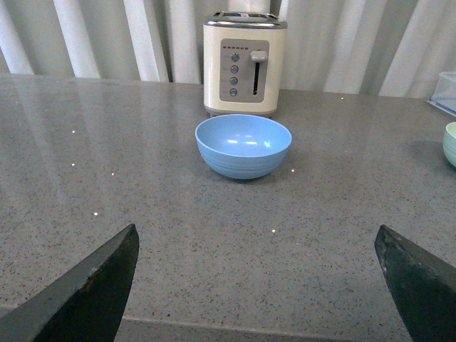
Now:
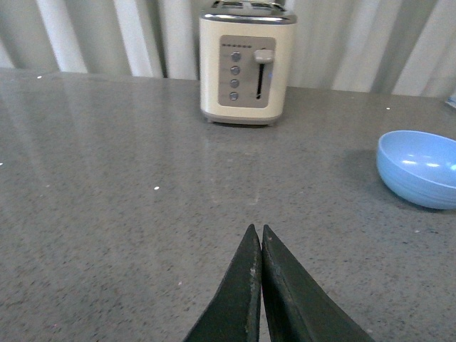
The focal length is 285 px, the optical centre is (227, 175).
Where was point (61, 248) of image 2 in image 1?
[88, 208]
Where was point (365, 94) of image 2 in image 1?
[354, 95]
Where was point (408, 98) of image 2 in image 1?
[394, 99]
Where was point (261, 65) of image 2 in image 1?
[257, 64]
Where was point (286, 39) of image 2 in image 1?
[278, 42]
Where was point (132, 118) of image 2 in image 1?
[142, 114]
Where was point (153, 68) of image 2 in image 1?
[160, 73]
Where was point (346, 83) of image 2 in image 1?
[336, 85]
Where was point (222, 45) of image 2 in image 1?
[223, 47]
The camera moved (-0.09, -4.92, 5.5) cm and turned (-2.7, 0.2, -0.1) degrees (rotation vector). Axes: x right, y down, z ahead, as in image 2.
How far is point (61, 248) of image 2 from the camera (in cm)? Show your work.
Same point in image 1: (88, 208)
Lens distortion: small
Corrected for the turn = (88, 208) rotated by (2.7, -0.2, 0.1) degrees = (87, 194)
Disparity in y = 194 - 248 = -54 px
Pixels from centre = 194 - 175 = 19 px
Depth = (focal length · move down - pixels from centre · move ahead) / disparity = (285 · (-4.92) - 19 · 5.5) / (-54) = (-1402.2 - 104.5) / (-54) = -1506.7 / (-54) = 27.9 cm
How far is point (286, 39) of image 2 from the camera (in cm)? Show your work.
Same point in image 1: (278, 42)
Lens distortion: small
Corrected for the turn = (278, 42) rotated by (2.7, -0.2, 0.1) degrees = (278, 25)
Disparity in y = 25 - 39 = -14 px
Pixels from centre = 25 - 175 = -150 px
Depth = (focal length · move down - pixels from centre · move ahead) / disparity = (285 · (-4.92) - (-150) · 5.5) / (-14) = (-1402.2 - (-825)) / (-14) = -577.2 / (-14) = 41.2 cm
